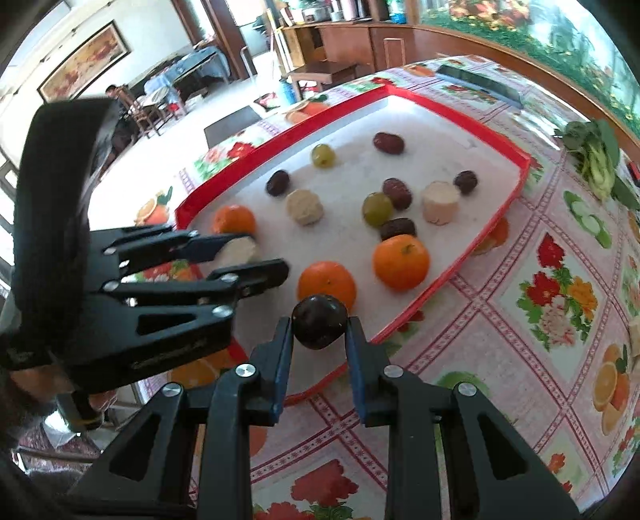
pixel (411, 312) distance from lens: 5 in
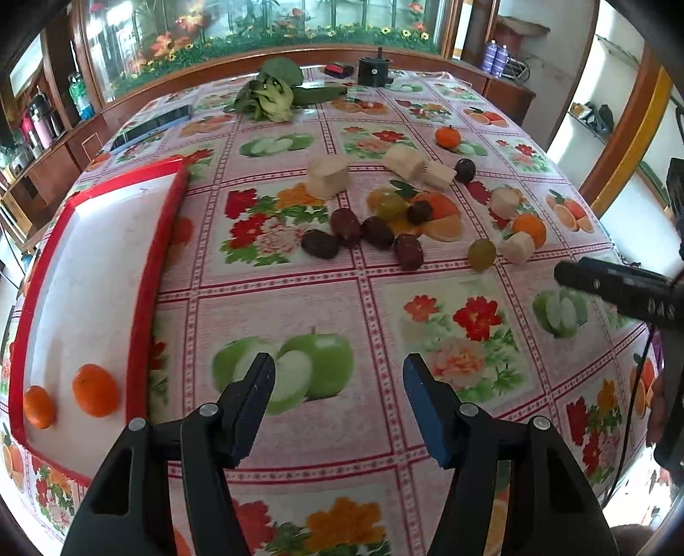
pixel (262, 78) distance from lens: 12 in
